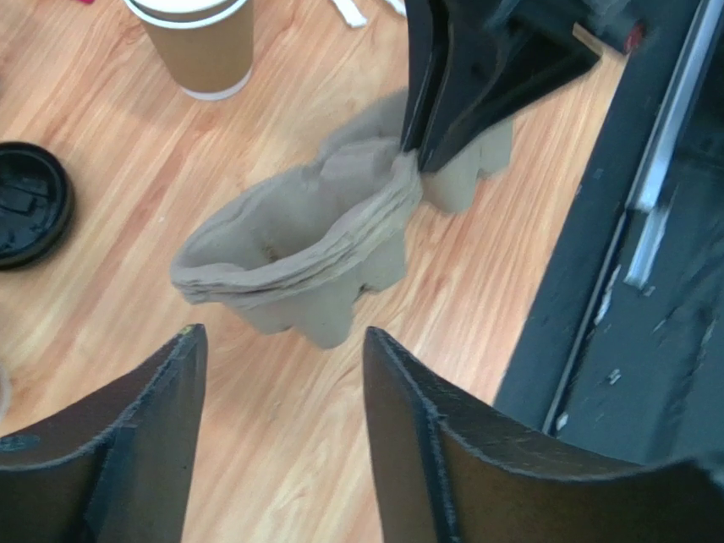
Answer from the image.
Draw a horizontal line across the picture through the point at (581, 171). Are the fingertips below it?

Yes

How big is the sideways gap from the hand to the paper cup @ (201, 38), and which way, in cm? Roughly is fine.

Left: 5cm

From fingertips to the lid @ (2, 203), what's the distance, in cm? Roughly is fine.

31cm

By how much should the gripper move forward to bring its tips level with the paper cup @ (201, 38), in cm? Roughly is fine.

25cm

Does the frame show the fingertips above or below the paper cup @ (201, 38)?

Below

